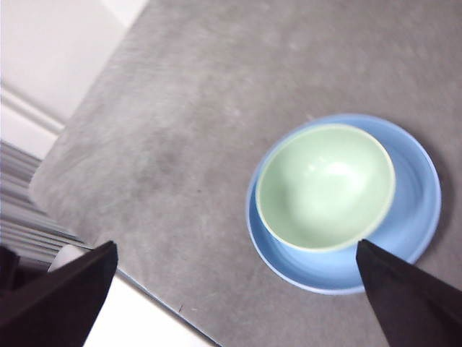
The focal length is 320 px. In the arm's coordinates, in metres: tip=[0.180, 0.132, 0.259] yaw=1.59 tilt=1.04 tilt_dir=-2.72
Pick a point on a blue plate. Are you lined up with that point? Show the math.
Blue plate: at (405, 233)
Where the gripper would land if it went straight down: (381, 322)
Error right in the picture ≈ 0.039 m
Error up in the picture ≈ 0.077 m
Picture right, in the arm's axes = (cos(yaw), sin(yaw)) = (cos(1.59), sin(1.59)) = (-0.019, 1.000)
Picture up, in the arm's axes = (-sin(yaw), cos(yaw)) = (-1.000, -0.019)
Move = error right · picture right + error up · picture up = 0.039 · (-0.019, 1.000) + 0.077 · (-1.000, -0.019) = (-0.078, 0.038) m
Goal = tip + move = (0.180, 0.132) + (-0.078, 0.038) = (0.102, 0.170) m
Length of the move = √((-0.078)² + 0.038²) = 0.087 m
Lined up (within 0.02 m)? 0.087 ≥ 0.02, so no
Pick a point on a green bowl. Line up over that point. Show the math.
Green bowl: at (326, 183)
Where the gripper would land if it went straight down: (381, 322)
Error right in the picture ≈ -0.026 m
Error up in the picture ≈ 0.148 m
Picture right, in the arm's axes = (cos(yaw), sin(yaw)) = (cos(1.59), sin(1.59)) = (-0.019, 1.000)
Picture up, in the arm's axes = (-sin(yaw), cos(yaw)) = (-1.000, -0.019)
Move = error right · picture right + error up · picture up = -0.026 · (-0.019, 1.000) + 0.148 · (-1.000, -0.019) = (-0.148, -0.029) m
Goal = tip + move = (0.180, 0.132) + (-0.148, -0.029) = (0.032, 0.103) m
Length of the move = √((-0.148)² + (-0.029)²) = 0.151 m
Lined up already (within 0.02 m)? 0.151 ≥ 0.02, so no
